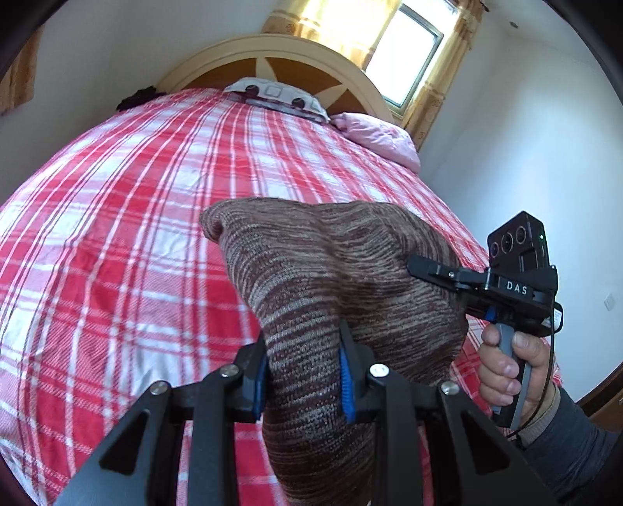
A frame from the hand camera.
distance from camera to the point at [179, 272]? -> Somewhere near 22.4 cm.
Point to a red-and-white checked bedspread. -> [117, 241]
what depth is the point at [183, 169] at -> The depth is 36.5 cm.
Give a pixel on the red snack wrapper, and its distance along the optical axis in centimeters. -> I can't answer that: there isn't a red snack wrapper in the photo.
